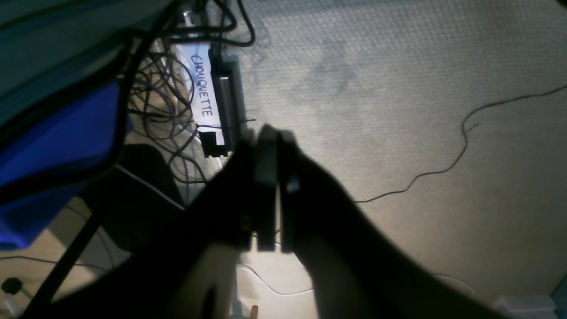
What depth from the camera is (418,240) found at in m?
0.985

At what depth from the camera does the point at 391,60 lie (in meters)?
0.643

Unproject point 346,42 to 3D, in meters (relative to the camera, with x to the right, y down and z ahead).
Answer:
(0.133, -0.248, 0.620)

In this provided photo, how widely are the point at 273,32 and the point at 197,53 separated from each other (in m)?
0.164

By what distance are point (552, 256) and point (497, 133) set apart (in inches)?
26.85

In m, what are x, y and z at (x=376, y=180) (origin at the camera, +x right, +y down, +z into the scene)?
(0.266, 0.060, 0.829)

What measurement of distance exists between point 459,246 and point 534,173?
33.2 centimetres

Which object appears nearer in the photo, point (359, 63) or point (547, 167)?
point (359, 63)

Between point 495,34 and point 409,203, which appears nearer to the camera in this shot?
point 495,34

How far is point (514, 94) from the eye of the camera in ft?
2.288

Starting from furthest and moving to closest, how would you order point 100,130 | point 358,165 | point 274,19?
point 358,165 → point 274,19 → point 100,130

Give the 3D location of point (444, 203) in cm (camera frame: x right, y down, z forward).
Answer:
(49.4, 13.8, 89.1)

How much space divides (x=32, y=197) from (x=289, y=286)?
1.168m

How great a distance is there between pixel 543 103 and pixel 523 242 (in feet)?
1.839

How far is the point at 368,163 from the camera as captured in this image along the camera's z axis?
79.7 centimetres

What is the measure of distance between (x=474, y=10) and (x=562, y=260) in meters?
1.059

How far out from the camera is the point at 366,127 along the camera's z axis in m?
0.732

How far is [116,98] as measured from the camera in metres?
0.195

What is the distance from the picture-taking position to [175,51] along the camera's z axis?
0.559 m

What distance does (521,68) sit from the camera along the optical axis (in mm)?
663

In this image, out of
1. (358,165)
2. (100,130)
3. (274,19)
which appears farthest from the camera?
(358,165)

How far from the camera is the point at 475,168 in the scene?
81.9 cm

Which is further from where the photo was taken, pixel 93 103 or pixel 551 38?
pixel 551 38
